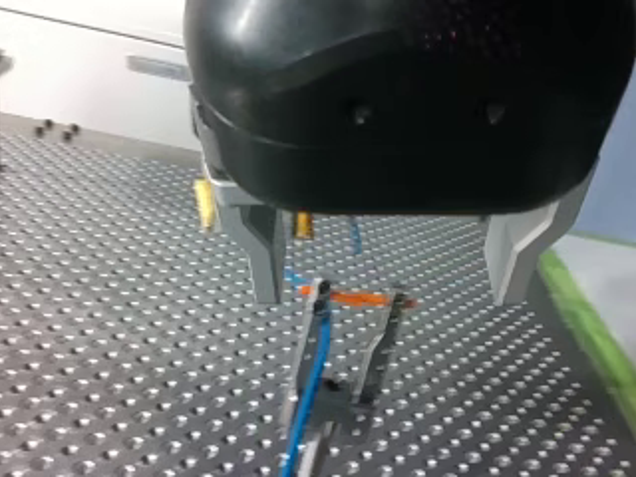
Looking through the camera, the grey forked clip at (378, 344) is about 20.0 cm away.
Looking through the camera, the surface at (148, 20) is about 101.0 cm away.
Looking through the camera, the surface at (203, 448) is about 33.6 cm away.
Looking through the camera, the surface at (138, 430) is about 33.7 cm away.
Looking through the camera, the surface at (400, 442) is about 36.8 cm away.
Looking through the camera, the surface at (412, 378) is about 42.9 cm away.
